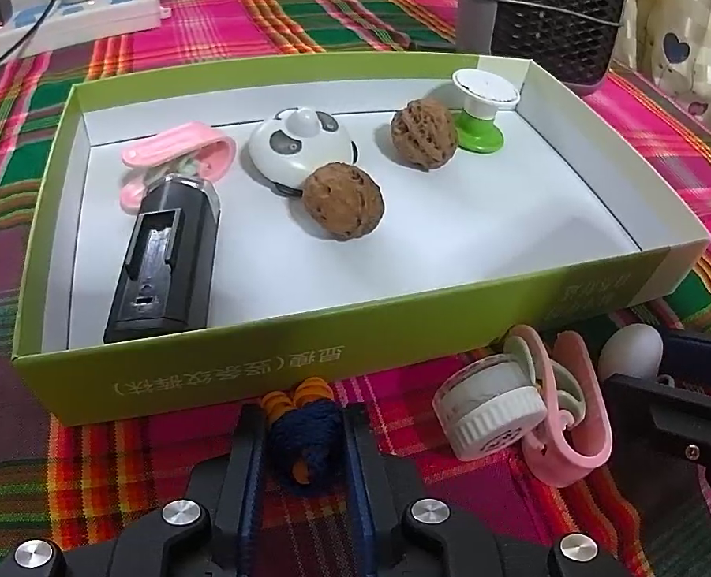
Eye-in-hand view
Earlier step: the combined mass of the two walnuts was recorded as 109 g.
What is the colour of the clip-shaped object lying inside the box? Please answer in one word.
Pink
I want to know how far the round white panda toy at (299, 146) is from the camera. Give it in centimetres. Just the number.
18.2
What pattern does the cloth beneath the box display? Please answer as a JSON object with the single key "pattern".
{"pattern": "plaid"}
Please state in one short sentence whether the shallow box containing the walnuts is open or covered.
The box is open.
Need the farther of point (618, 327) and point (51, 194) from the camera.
point (618, 327)
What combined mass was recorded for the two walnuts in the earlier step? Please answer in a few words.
109 g
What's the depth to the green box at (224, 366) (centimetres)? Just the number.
11.3
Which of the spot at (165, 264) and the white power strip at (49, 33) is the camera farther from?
white power strip
